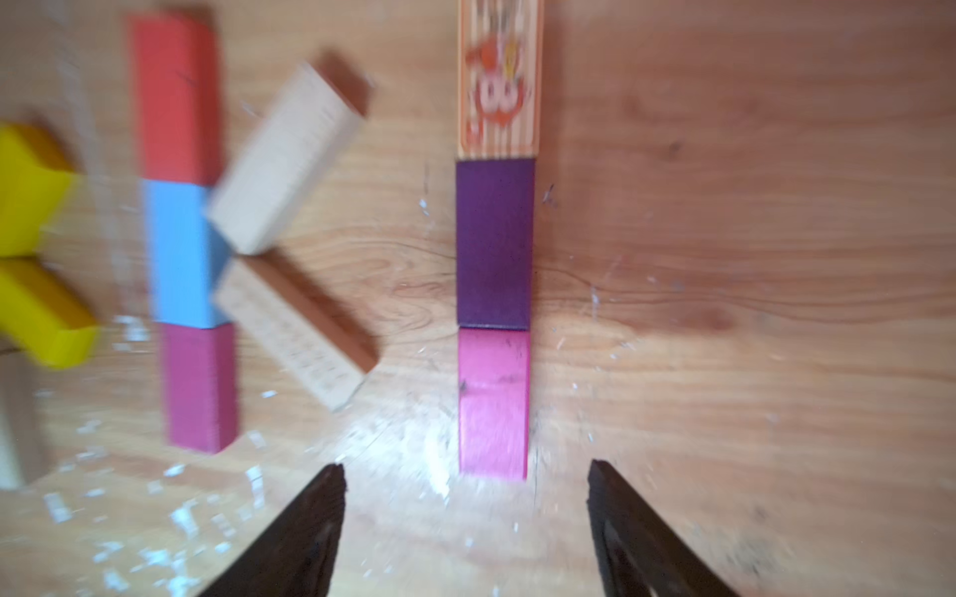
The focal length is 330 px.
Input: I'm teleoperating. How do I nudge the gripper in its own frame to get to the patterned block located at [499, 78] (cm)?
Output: right 1.0cm, up 9.8cm, forward 7.4cm
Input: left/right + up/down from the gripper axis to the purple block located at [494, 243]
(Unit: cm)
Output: right 0.9cm, up 4.7cm
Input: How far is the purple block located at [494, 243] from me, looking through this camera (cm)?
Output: 12.6cm
